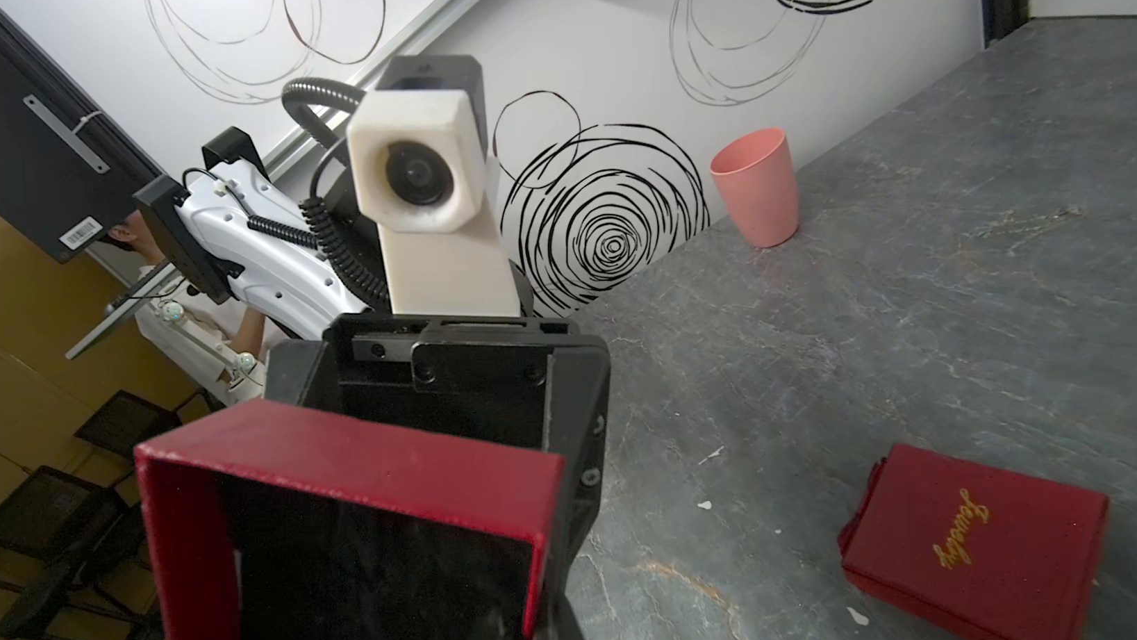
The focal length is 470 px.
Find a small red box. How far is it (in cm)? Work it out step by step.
Pixel: (970, 543)
Endpoints: (949, 630), (988, 467)
Apparent span = sqrt((988 - 949)**2 + (630 - 467)**2) = 168 px
Real span ~ 8.4 cm
Distance = focal length * real span / apparent span = 470 * 8.4 / 168 = 23.5 cm
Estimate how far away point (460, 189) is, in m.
0.141
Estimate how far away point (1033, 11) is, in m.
0.559
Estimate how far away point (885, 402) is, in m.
0.348
